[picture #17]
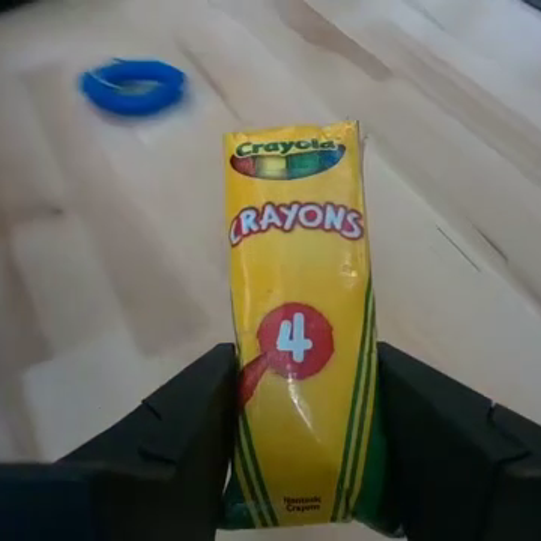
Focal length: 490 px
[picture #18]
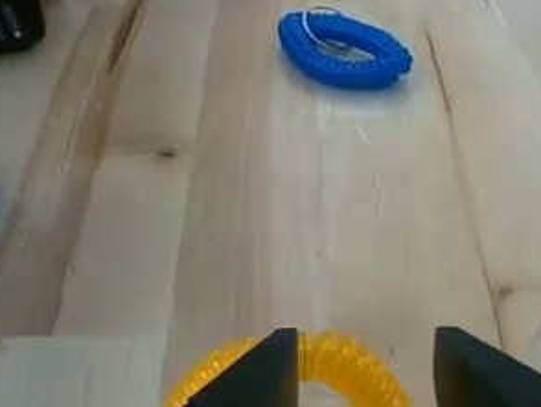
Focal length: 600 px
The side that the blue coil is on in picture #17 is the left.
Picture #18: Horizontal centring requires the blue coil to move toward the left.
